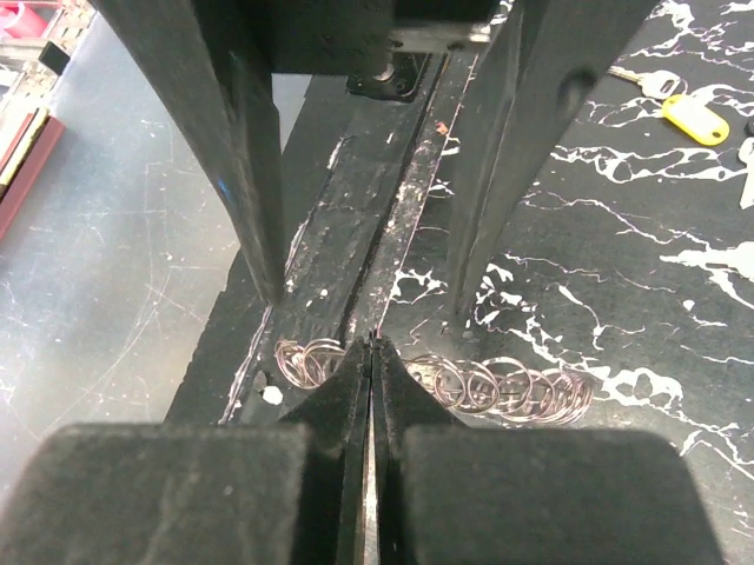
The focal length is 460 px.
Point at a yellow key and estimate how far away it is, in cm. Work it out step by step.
Location: (685, 111)
Edge pixels: (668, 98), (724, 140)
Span in pixels = sqrt((724 - 668)^2 + (140 - 98)^2) = 70 px
Real span: about 4.9 cm
Distance = focal length * real span / span in pixels = 460 * 4.9 / 70 = 32.2 cm
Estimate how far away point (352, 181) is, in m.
0.407
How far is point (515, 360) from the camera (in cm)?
31.7
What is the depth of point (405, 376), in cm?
10.8
